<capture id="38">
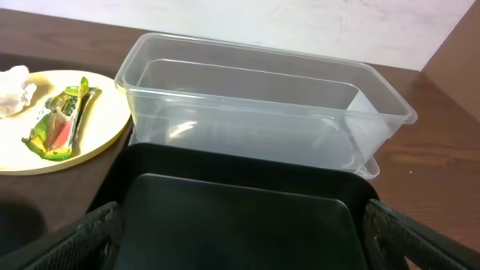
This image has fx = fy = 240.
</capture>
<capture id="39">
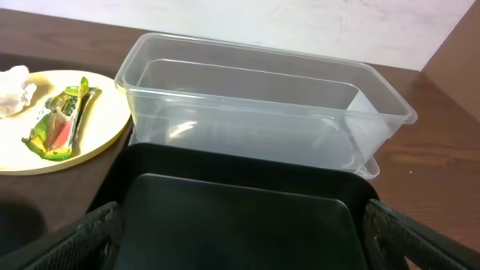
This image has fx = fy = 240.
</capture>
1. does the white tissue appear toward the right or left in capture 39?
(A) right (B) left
B
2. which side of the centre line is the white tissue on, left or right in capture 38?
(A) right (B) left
B
